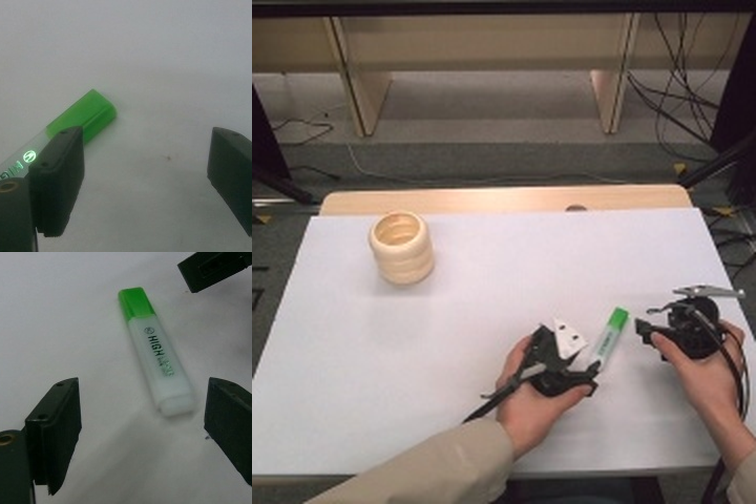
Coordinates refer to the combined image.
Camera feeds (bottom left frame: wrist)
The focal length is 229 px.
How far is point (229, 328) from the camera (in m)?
0.19
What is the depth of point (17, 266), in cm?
25.4
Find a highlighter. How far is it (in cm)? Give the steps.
Position in the image: (157, 369)
Edge pixels: (138, 357), (171, 345)
Apparent size = √((171 − 138)² + (357 − 345)²) = 35 px
True size ≈ 2.5 cm
Depth = focal length × true size ÷ apparent size = 229 × 2.5 ÷ 35 = 16.4 cm
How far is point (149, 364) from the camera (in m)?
0.16
